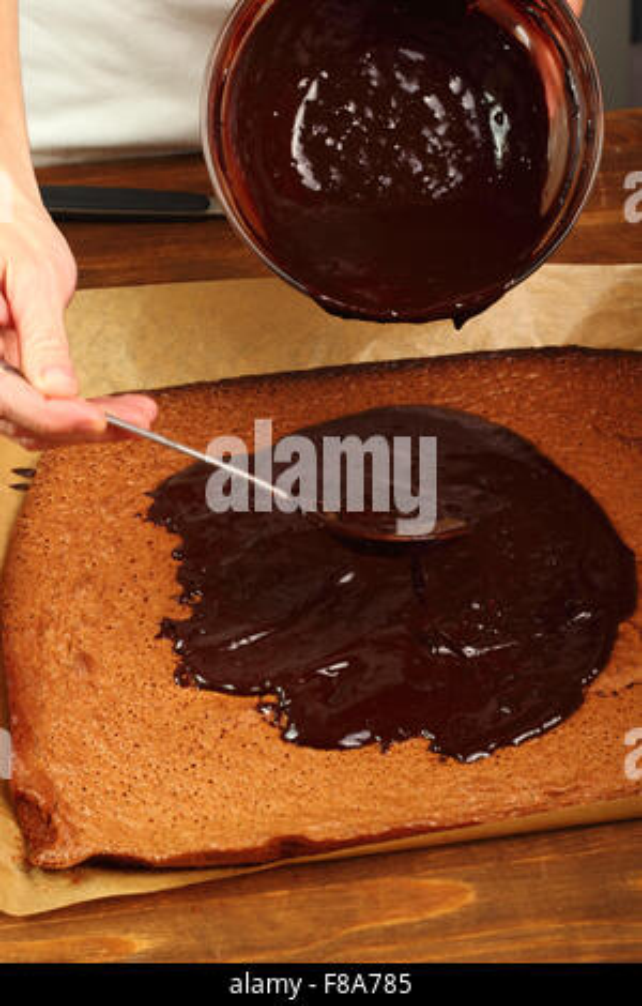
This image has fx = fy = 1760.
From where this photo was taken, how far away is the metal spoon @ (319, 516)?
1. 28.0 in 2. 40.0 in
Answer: 1
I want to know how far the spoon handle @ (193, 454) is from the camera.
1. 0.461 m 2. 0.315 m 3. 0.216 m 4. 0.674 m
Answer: 4
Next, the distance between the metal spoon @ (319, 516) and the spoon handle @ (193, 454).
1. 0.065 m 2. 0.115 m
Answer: 1
